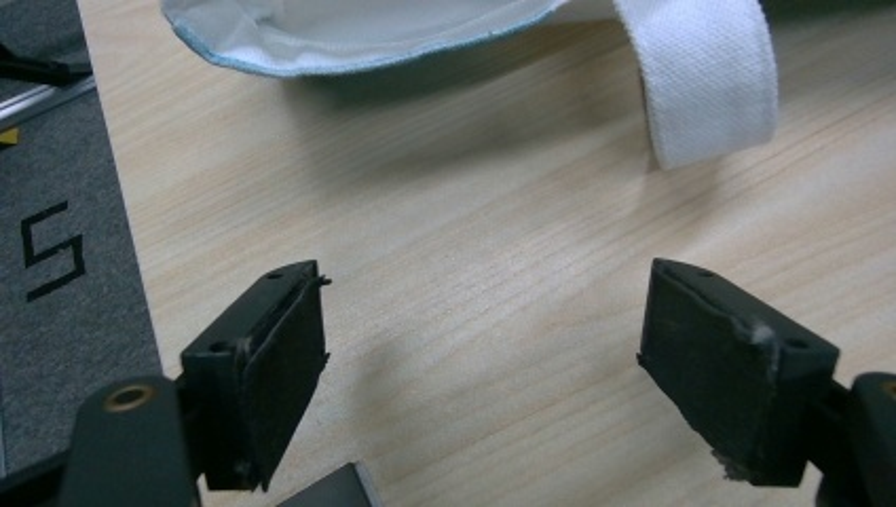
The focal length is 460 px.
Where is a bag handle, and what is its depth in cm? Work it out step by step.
Pixel: (702, 81)
Edges: (644, 84), (772, 50)
Size in pixels = √((772 - 644)² + (84 - 50)²) = 132 px
Actual size ≈ 3.1 cm
Distance = focal length × actual size / size in pixels = 460 × 3.1 / 132 = 10.8 cm
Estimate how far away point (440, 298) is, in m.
0.129
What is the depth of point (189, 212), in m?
0.154
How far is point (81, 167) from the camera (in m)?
1.067
